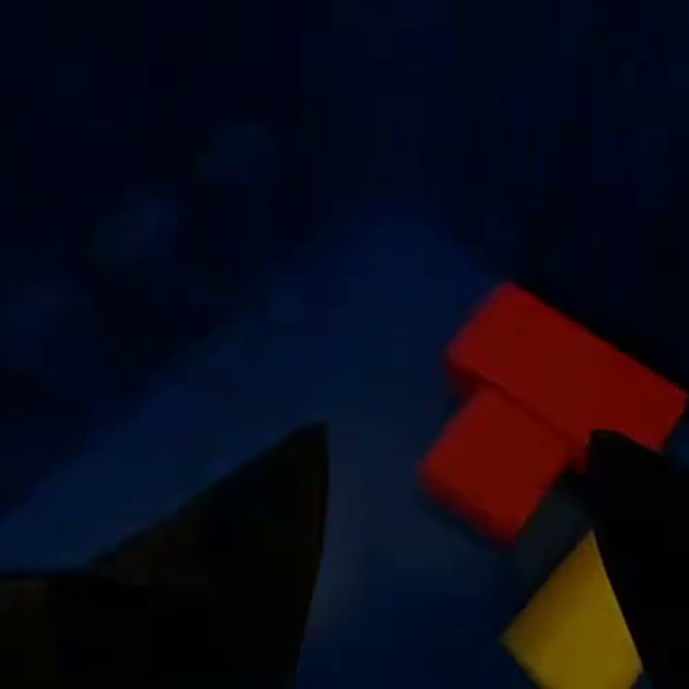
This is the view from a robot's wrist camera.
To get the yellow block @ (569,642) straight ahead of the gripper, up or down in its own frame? down
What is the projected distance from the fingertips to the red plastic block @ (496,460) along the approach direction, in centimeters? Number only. 4.5
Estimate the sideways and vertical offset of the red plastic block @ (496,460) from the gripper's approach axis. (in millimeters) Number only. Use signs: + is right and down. 15, 29
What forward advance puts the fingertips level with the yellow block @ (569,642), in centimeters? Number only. 1.7
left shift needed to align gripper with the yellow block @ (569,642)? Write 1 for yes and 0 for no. 0
